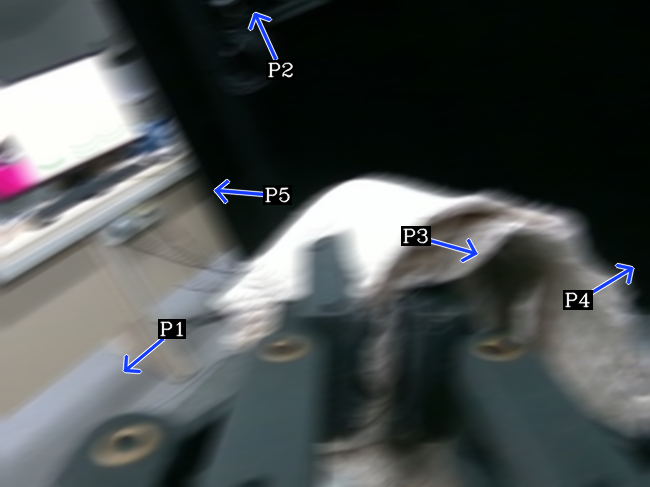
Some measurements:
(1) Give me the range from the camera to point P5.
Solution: 148.5 cm
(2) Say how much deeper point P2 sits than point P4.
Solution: 18.3 cm
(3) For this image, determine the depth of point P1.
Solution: 204.7 cm
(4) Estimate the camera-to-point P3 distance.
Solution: 8.8 cm
